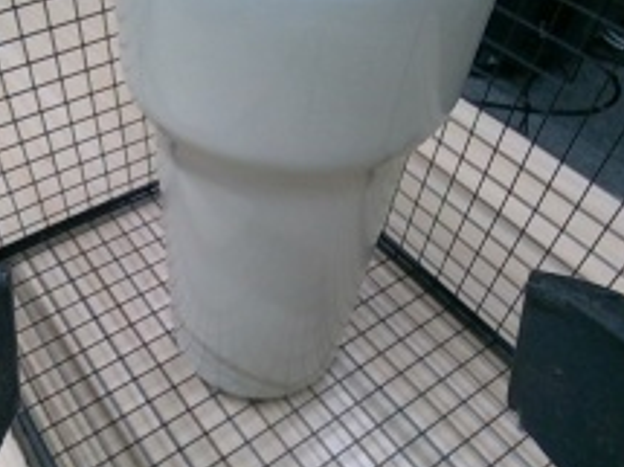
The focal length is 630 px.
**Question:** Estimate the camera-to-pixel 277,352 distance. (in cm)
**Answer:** 24.1 centimeters

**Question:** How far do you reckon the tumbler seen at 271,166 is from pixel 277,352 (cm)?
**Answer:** 10.3 centimeters

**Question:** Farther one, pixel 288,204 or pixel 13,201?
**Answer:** Pixel 13,201

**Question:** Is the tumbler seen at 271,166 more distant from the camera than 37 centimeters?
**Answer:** No

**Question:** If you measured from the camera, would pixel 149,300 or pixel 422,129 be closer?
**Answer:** Pixel 422,129

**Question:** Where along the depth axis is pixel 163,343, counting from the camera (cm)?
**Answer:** 29.0 centimeters

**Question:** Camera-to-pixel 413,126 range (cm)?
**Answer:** 16.4 centimeters

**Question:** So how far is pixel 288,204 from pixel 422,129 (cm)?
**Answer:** 3.9 centimeters

